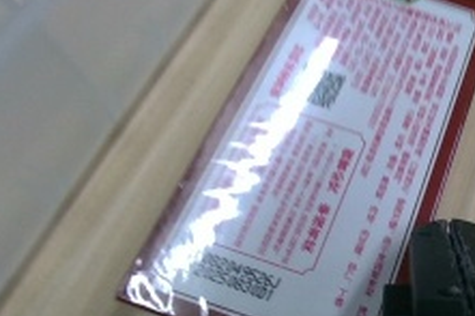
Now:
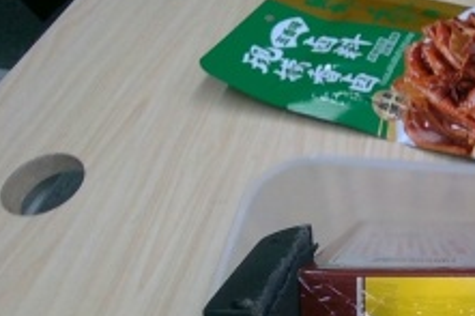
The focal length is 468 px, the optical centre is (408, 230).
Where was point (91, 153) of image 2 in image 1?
out of view
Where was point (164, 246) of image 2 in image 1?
out of view
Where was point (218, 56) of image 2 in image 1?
out of view
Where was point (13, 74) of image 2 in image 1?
out of view
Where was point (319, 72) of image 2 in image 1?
out of view
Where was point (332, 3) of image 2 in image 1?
out of view
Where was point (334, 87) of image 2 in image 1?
out of view
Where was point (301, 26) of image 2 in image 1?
out of view
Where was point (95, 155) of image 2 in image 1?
out of view
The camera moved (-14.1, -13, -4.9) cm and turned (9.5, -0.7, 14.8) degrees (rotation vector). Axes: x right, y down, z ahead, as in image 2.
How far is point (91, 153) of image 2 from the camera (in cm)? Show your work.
In image 1: out of view, so can't triangulate
Depth by eye: about 30.7 cm
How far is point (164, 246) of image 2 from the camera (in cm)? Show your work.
In image 1: out of view, so can't triangulate
Depth by eye: about 27.1 cm
